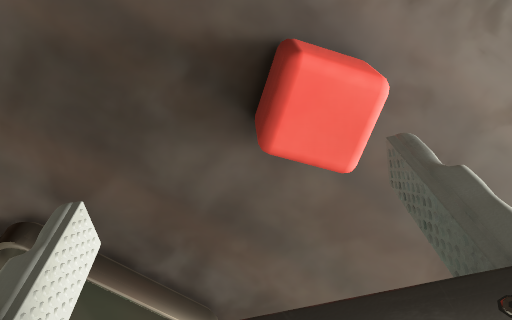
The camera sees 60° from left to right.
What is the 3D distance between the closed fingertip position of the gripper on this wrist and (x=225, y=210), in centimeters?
7.7

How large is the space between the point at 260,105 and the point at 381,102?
5.4 centimetres

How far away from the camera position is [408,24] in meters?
0.202

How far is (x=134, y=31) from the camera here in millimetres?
197

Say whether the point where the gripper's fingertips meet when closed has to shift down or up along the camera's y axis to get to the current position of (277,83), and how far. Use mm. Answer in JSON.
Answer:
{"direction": "up", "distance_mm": 42}

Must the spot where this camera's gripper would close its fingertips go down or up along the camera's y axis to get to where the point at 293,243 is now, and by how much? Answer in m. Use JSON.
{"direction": "down", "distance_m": 0.035}

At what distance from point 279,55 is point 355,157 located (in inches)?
2.10

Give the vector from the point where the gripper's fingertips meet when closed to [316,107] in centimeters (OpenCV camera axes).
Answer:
(3.1, -3.3, 1.2)

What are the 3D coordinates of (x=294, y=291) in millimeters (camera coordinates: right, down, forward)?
(23, 78, 265)

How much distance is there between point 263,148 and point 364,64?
5.7 centimetres

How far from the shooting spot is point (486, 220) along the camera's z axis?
0.345 ft

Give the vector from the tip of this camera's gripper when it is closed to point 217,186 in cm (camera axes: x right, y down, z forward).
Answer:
(-1.3, 0.2, 6.8)

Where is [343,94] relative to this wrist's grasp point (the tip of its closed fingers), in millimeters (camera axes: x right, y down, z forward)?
(41, -37, 11)

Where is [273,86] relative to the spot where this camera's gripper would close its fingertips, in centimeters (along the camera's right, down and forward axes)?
(1.4, -4.2, 1.8)

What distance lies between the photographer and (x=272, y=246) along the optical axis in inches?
9.86

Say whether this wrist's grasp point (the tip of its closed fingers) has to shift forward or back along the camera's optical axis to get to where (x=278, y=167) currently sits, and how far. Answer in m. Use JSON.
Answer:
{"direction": "forward", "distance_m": 0.065}

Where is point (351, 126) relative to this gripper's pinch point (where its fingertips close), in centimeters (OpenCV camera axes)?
(4.5, -2.5, 1.7)

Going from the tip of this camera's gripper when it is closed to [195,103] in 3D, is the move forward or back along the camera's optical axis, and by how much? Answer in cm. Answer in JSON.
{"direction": "forward", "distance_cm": 4.8}

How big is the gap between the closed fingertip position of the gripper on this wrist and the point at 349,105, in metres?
0.056

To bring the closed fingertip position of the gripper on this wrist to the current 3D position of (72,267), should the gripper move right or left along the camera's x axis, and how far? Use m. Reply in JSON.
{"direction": "left", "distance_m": 0.052}
